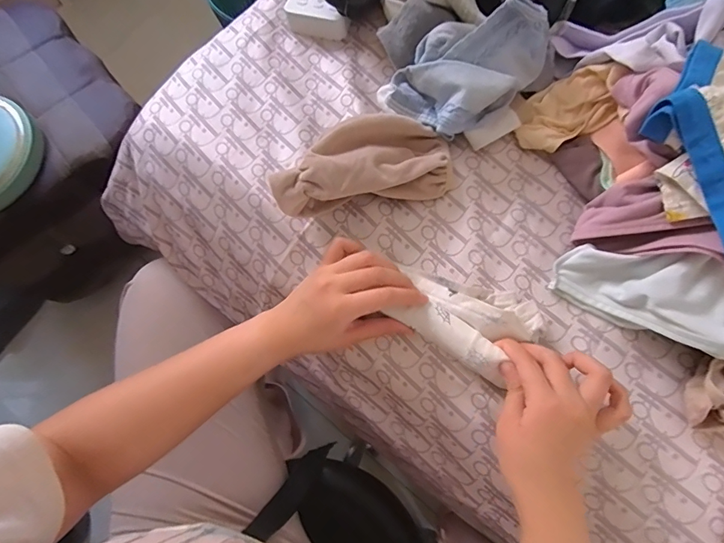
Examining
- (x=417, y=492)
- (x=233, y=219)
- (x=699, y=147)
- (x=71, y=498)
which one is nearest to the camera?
(x=699, y=147)

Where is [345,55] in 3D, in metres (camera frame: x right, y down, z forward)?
(-0.018, -0.254, 0.485)

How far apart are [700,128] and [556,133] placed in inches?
5.32

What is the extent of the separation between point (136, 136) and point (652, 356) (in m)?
0.585

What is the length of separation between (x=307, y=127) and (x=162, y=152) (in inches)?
6.51

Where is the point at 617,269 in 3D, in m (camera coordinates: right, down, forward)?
(0.235, -0.002, 0.366)

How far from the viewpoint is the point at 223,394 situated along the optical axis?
0.384 meters

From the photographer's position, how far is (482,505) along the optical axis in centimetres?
41.1

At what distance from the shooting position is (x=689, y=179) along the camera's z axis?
313 millimetres

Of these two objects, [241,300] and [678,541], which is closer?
[678,541]

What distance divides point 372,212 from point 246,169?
0.477 ft

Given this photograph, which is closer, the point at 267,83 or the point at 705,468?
the point at 705,468

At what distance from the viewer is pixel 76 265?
0.828 m

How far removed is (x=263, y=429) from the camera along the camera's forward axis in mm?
544

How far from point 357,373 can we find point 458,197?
0.211 meters

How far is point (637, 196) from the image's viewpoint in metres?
0.345

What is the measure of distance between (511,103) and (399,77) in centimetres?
12.2

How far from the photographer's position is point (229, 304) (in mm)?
498

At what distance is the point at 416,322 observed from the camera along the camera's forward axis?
0.376 meters

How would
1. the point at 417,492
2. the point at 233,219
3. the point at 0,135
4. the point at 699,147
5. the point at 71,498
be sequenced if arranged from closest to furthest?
the point at 699,147
the point at 71,498
the point at 233,219
the point at 0,135
the point at 417,492

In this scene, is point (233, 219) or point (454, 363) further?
point (233, 219)

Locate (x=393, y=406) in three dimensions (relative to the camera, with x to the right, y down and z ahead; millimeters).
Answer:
(33, 141, 425)

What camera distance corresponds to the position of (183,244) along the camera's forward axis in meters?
0.487
